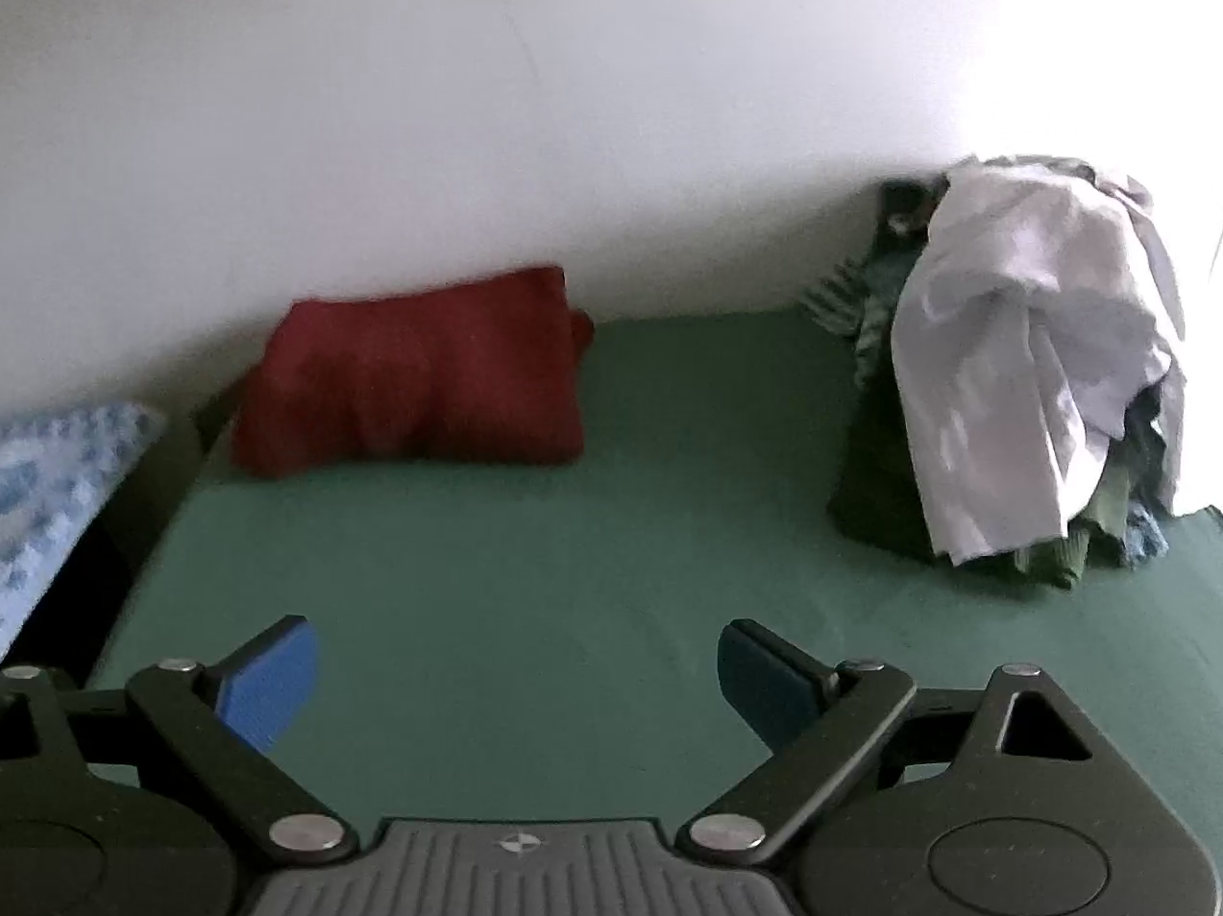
Which is nearer to us in this shot, the folded dark red garment at (413, 378) or the green sheet-covered bed at (619, 555)?

The green sheet-covered bed.

Along its longest axis, how long is the folded dark red garment at (413, 378)?

240 millimetres.

What distance is the crumpled white shirt at (1021, 363) from the camera at?

343 millimetres.

